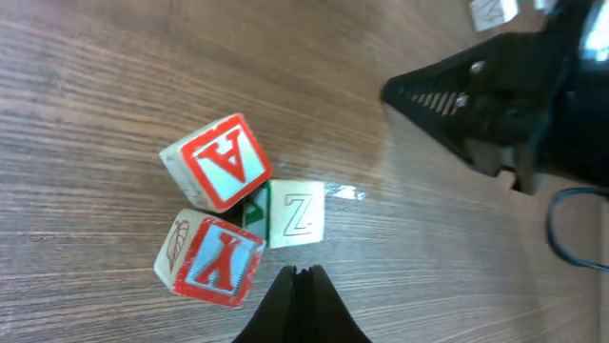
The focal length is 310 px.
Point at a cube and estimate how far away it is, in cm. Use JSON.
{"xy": [216, 163], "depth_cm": 11.8}
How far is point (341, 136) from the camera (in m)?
0.199
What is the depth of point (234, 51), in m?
0.155
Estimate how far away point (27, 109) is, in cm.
10.7
